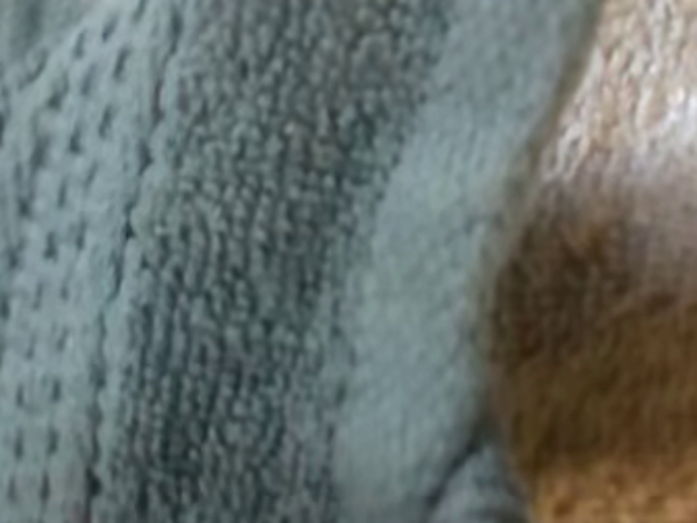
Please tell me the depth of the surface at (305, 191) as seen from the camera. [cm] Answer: 13.4
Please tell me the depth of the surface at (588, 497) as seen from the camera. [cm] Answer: 14.6
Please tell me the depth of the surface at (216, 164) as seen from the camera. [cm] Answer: 13.6
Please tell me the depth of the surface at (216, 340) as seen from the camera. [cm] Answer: 13.5
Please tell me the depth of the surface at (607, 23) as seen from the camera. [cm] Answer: 14.3
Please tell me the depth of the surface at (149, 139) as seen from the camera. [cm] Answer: 13.8
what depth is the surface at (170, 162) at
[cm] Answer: 13.7
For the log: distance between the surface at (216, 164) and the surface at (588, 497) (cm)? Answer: 5.8
